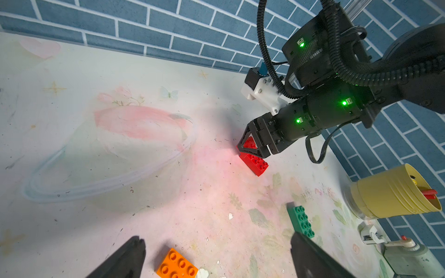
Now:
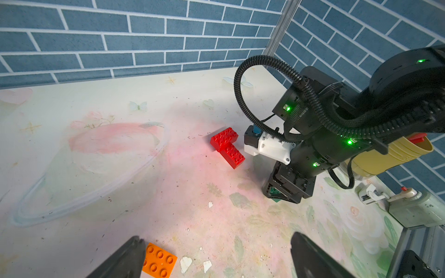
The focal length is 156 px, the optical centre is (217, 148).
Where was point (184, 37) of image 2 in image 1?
[226, 34]
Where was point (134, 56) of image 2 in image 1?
[172, 39]
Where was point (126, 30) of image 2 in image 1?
[174, 11]
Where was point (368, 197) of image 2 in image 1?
[370, 238]
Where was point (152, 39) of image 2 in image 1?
[196, 27]
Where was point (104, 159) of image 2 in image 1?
[130, 143]
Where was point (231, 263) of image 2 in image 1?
out of view
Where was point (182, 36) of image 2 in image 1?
[224, 33]
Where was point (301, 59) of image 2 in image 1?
hidden
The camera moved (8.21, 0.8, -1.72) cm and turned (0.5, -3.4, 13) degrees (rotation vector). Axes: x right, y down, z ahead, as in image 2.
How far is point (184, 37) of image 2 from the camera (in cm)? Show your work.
In image 1: (226, 34)
Lens distortion: small, but non-square pixels can throw off triangulation
Depth by eye ≈ 46.2 cm
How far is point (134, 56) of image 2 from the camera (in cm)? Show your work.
In image 1: (172, 39)
Lens distortion: small, but non-square pixels can throw off triangulation
Depth by eye ≈ 42.9 cm
